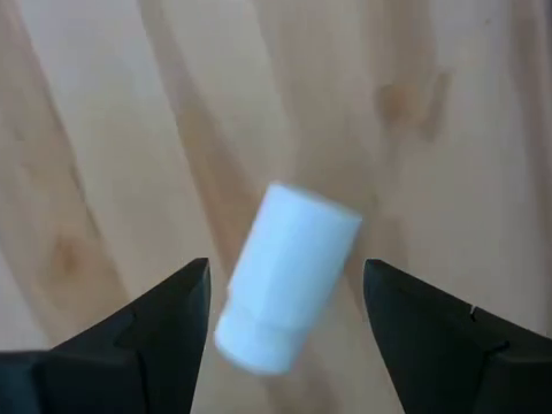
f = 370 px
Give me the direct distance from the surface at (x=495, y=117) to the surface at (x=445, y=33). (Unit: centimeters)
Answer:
Estimated: 5.2 cm.
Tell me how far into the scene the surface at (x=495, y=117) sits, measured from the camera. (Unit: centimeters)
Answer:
20.3 cm, roughly.
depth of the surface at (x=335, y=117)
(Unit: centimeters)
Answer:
Somewhere near 18.0 cm.
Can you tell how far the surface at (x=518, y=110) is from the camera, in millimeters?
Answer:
Roughly 206 mm.
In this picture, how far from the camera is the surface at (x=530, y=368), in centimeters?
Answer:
5.2 cm, roughly.
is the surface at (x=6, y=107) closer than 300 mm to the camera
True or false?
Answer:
true
